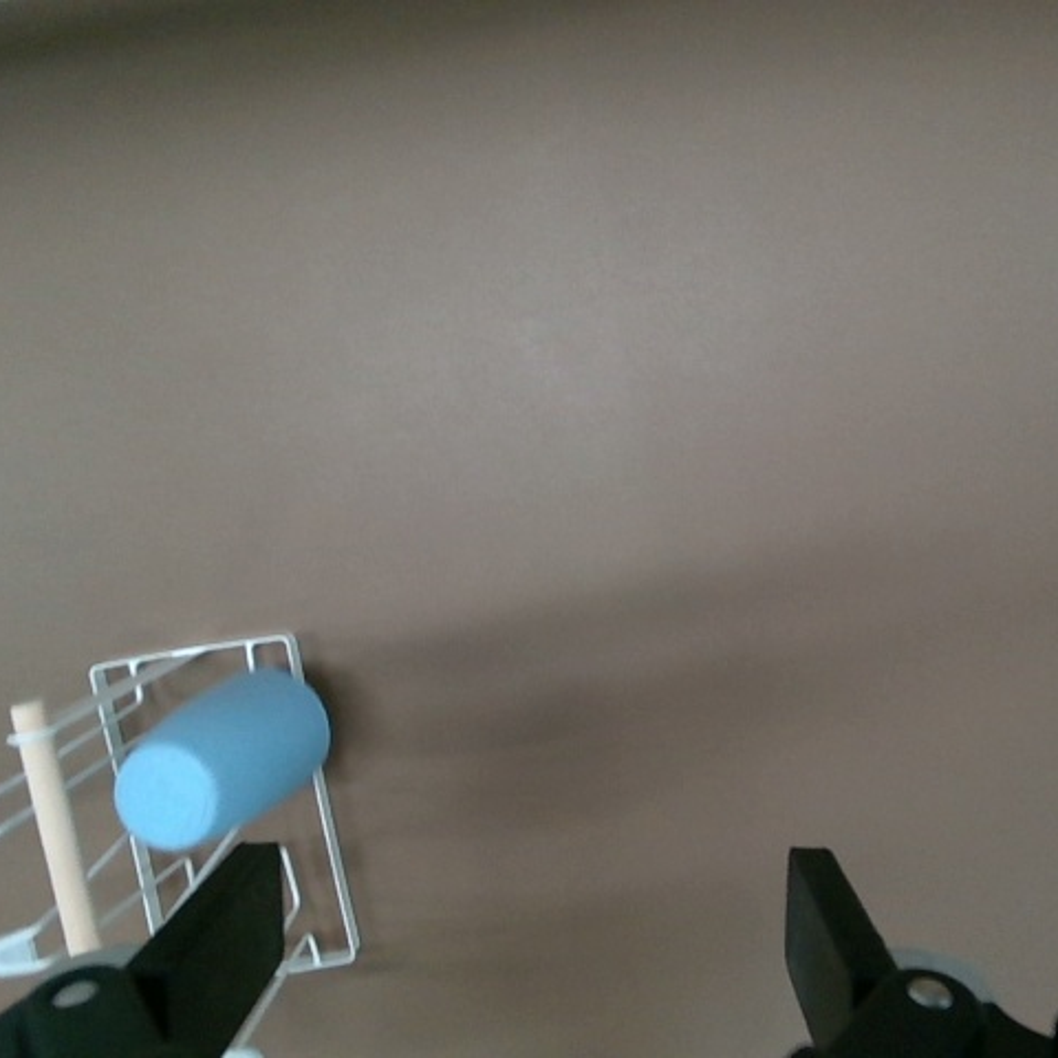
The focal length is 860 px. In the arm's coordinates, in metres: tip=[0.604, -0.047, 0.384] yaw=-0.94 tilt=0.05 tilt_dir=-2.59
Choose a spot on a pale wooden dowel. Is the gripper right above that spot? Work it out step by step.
Pale wooden dowel: at (54, 849)
Spot straight below the gripper: (580, 549)
Gap right in the image ≈ -0.254 m
Gap up in the image ≈ -0.117 m
Image right, in the arm's axes = (cos(yaw), sin(yaw)) = (cos(-0.94), sin(-0.94)) = (0.590, -0.808)
Image up, in the arm's axes = (-sin(yaw), cos(yaw)) = (0.808, 0.590)
Move = gap right × image right + gap up × image up = -0.254 × (0.590, -0.808) + (-0.117) × (0.808, 0.590) = (-0.244, 0.136) m
Target = tip + move = (0.604, -0.047) + (-0.244, 0.136) = (0.360, 0.089) m
Distance to move = √((-0.244)² + 0.136²) = 0.279 m
Lined up (within 0.02 m)? 0.279 ≥ 0.02, so no
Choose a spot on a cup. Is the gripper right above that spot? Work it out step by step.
Cup: at (219, 763)
Spot straight below the gripper: (580, 549)
Gap right in the image ≈ -0.183 m
Gap up in the image ≈ -0.086 m
Image right, in the arm's axes = (cos(yaw), sin(yaw)) = (cos(-0.94), sin(-0.94)) = (0.590, -0.808)
Image up, in the arm's axes = (-sin(yaw), cos(yaw)) = (0.808, 0.590)
Move = gap right × image right + gap up × image up = -0.183 × (0.590, -0.808) + (-0.086) × (0.808, 0.590) = (-0.177, 0.097) m
Target = tip + move = (0.604, -0.047) + (-0.177, 0.097) = (0.427, 0.050) m
Distance to move = √((-0.177)² + 0.097²) = 0.202 m
Lined up (within 0.02 m)? 0.202 ≥ 0.02, so no
